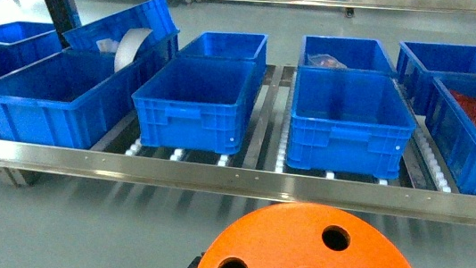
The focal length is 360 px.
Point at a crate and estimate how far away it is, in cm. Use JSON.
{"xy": [349, 104], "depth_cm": 137.3}
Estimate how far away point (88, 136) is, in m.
1.108
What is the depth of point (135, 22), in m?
1.461
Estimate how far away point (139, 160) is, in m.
1.058
